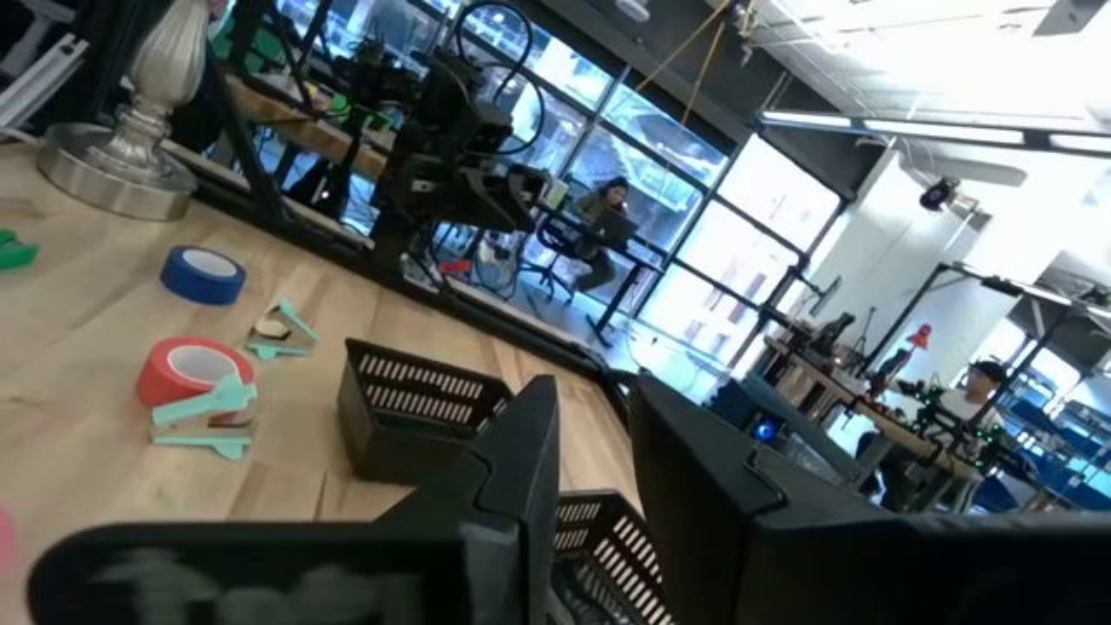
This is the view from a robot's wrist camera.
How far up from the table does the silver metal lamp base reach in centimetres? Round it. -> approximately 4 centimetres
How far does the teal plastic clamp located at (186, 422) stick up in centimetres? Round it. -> approximately 4 centimetres
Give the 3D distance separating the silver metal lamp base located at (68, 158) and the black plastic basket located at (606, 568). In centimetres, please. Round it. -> approximately 59 centimetres
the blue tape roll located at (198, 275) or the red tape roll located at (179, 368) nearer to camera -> the red tape roll
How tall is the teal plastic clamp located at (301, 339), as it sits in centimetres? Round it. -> approximately 3 centimetres
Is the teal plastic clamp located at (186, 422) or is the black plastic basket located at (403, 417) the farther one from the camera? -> the black plastic basket
